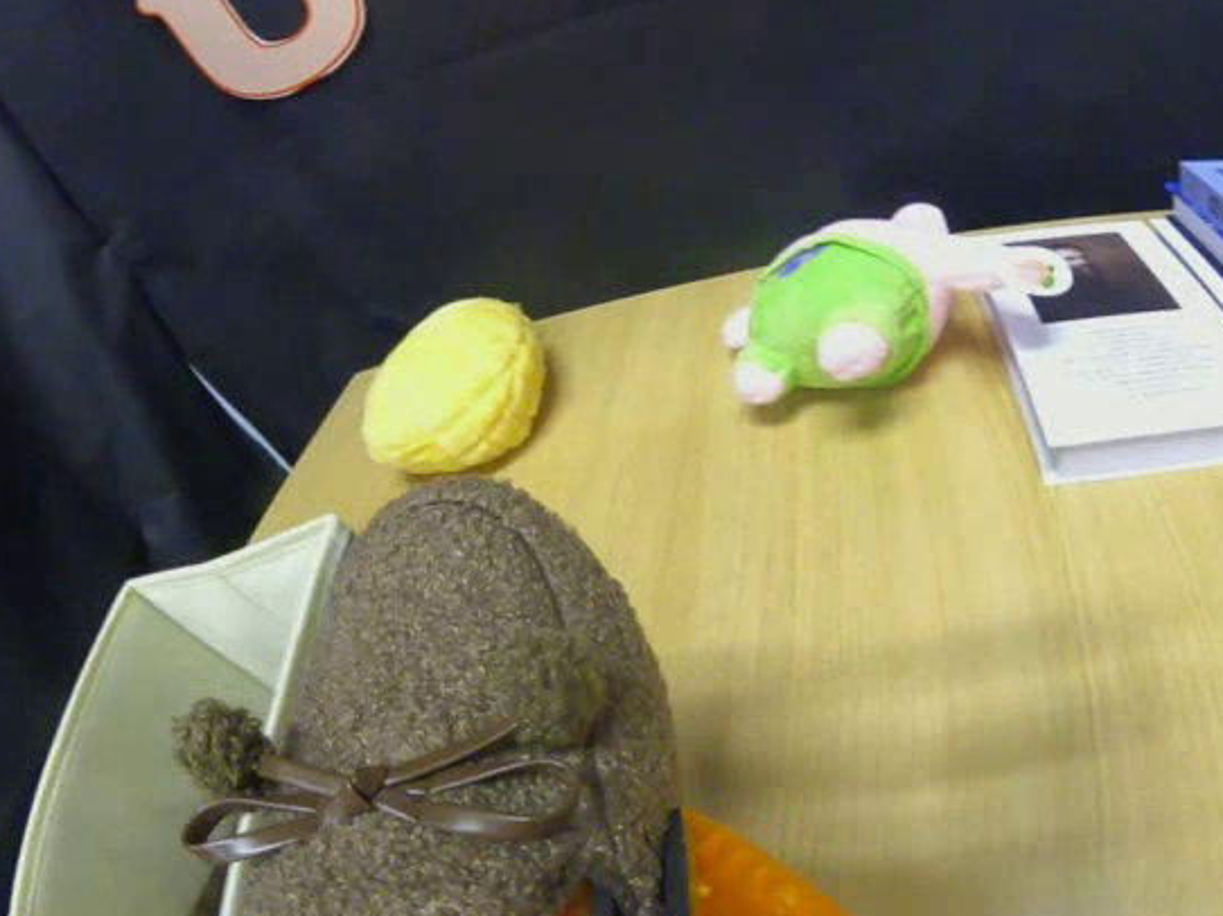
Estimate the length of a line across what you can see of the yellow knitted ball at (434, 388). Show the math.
Actual span: about 14.1 cm
Edges: (371, 388), (544, 388)
Apparent span = 544 - 371 = 173 px
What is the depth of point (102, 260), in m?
0.806
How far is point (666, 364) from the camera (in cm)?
62.1
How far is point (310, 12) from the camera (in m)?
0.560
